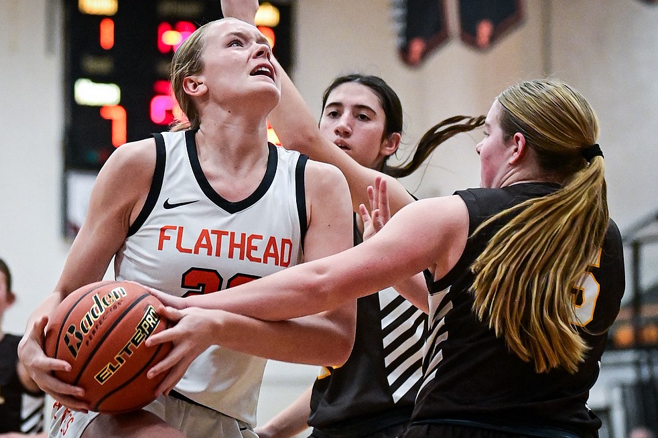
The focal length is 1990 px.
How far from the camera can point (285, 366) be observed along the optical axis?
20399mm

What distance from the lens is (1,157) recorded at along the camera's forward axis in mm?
19537

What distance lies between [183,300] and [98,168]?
44.0 ft

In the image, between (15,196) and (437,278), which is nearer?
(437,278)

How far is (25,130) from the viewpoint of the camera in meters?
19.7

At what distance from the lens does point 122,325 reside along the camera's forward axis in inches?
191

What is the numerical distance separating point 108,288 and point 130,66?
44.9 ft

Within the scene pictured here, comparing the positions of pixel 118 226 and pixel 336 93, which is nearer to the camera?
pixel 118 226

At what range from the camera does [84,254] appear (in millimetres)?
5634

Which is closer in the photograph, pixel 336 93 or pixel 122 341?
pixel 122 341

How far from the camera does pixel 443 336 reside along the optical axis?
520 cm

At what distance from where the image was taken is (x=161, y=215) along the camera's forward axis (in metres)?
5.61

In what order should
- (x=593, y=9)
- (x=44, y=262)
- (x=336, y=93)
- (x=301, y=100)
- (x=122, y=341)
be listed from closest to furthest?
(x=122, y=341)
(x=301, y=100)
(x=336, y=93)
(x=44, y=262)
(x=593, y=9)

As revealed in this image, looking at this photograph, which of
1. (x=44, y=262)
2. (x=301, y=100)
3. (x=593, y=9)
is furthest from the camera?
(x=593, y=9)

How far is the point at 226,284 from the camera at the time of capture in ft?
18.4

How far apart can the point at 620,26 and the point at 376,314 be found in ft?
52.9

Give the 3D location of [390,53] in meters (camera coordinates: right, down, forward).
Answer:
(0.69, -1.85, 22.24)

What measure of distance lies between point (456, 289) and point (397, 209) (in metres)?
1.78

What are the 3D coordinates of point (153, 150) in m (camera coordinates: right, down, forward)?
(-0.50, -0.20, 5.67)

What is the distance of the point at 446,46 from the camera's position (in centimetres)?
2184

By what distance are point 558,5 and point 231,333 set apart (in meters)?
18.8

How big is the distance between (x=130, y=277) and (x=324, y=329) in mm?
570

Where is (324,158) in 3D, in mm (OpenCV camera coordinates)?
(-15, -206, 6777)
